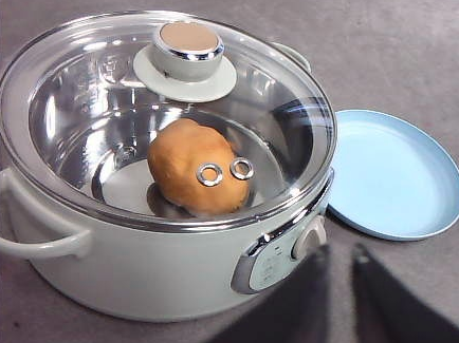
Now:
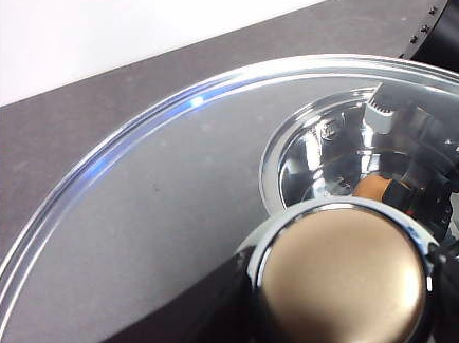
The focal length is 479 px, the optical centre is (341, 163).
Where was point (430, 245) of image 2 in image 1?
moved
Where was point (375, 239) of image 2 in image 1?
moved
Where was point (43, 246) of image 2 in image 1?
out of view
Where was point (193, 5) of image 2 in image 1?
out of view
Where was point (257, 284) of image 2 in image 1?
moved
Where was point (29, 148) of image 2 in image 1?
out of view
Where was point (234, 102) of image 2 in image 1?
out of view
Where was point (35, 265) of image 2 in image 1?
out of view
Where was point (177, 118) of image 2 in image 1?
out of view
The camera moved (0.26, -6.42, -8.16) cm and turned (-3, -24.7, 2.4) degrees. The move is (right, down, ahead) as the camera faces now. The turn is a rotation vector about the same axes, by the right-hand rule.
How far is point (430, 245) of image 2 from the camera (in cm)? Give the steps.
Same point in image 1: it moved, so can't triangulate
Depth ~ 11.8 cm
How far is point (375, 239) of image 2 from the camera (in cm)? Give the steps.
Same point in image 1: it moved, so can't triangulate
Depth ~ 10.9 cm
